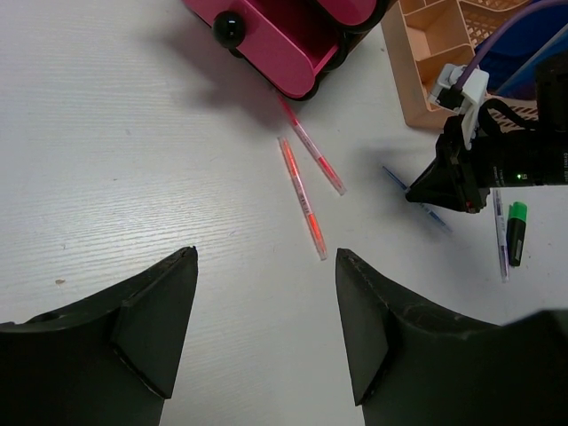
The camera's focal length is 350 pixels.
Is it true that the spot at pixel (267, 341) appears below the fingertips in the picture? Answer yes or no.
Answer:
yes
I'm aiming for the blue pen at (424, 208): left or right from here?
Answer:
right
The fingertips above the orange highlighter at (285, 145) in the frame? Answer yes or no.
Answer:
no
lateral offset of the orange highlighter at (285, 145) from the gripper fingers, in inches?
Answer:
0.5 inches right
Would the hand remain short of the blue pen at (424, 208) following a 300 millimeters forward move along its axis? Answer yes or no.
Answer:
no
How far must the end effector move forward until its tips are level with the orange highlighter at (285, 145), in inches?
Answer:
~9.6 inches
